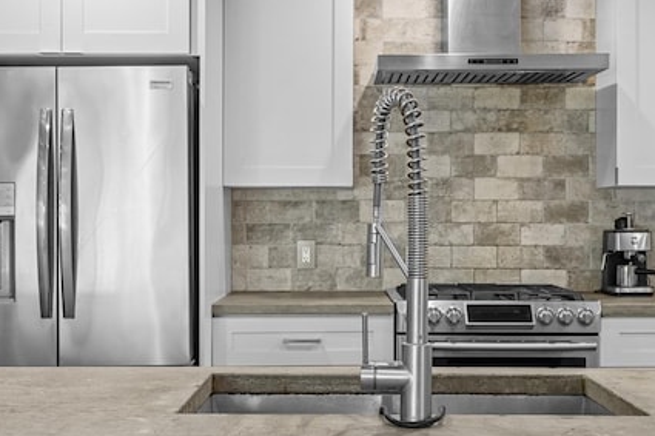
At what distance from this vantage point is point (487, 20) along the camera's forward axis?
11.7 ft

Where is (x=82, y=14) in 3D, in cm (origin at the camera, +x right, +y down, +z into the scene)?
(-95, -79, 316)

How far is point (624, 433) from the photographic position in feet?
3.99

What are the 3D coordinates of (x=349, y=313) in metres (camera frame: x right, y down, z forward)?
(0.09, 0.38, 3.24)

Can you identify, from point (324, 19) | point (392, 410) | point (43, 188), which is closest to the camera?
point (392, 410)

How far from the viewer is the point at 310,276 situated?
385 cm

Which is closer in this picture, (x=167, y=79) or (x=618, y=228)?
(x=167, y=79)

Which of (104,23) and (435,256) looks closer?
(104,23)

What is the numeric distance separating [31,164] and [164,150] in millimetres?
491

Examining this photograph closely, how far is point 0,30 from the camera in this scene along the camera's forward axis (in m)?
3.16

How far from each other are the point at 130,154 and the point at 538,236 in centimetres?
194

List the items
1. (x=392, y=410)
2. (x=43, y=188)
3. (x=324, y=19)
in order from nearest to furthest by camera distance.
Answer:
(x=392, y=410)
(x=43, y=188)
(x=324, y=19)

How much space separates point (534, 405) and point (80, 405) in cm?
91

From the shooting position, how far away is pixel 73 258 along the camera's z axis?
3.00 m

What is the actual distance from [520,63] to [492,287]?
0.99m

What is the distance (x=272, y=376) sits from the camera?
1.72 meters

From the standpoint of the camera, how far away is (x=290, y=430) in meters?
1.23

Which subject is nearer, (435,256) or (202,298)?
(202,298)

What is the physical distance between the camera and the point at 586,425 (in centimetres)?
126

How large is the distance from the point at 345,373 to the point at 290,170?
1.91m

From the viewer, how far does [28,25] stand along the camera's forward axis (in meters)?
3.16

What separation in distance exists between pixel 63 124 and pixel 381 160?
190 centimetres

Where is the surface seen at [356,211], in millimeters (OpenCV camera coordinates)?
(139, -29, 3848)
